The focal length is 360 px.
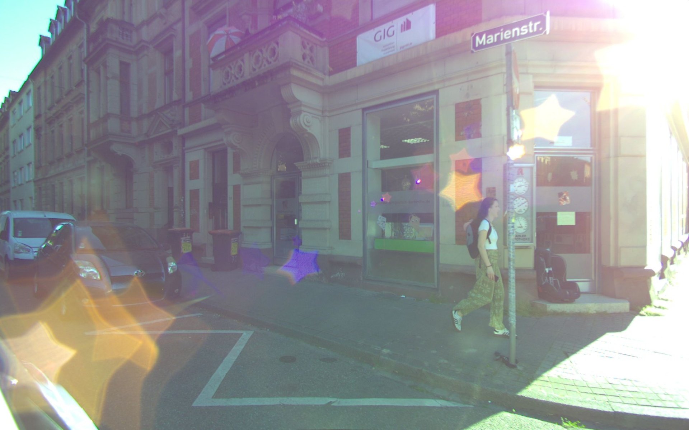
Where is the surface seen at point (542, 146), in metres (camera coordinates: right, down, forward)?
(3.20, -1.03, 5.64)

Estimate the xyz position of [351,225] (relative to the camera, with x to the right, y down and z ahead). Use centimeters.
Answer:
(24, 22, 724)

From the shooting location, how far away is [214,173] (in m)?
11.2

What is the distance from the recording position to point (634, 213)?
547cm

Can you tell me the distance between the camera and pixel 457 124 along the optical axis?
5.79 metres

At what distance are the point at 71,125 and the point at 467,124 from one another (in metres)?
24.6

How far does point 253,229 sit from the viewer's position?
9.22m

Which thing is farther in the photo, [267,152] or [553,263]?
[267,152]

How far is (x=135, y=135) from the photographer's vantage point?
47.2ft

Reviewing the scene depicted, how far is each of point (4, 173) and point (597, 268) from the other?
4983 centimetres

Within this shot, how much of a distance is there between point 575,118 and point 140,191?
1455 centimetres

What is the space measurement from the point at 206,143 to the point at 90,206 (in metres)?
12.1

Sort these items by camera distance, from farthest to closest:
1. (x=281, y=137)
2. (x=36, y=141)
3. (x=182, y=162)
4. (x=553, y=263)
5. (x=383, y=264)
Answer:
(x=36, y=141)
(x=182, y=162)
(x=281, y=137)
(x=383, y=264)
(x=553, y=263)

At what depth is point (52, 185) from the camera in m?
24.1

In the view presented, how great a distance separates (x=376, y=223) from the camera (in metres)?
7.26

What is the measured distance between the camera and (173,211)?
13773 millimetres

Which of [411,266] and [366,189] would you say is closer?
[411,266]

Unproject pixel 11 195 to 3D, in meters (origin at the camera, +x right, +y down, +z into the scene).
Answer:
(-31.22, -1.72, 34.13)

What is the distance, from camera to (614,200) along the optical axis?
5542mm

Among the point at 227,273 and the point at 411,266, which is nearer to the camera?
the point at 411,266

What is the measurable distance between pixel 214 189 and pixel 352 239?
5.84 m

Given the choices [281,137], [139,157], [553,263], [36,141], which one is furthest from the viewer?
[36,141]

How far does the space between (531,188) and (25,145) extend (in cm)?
3836
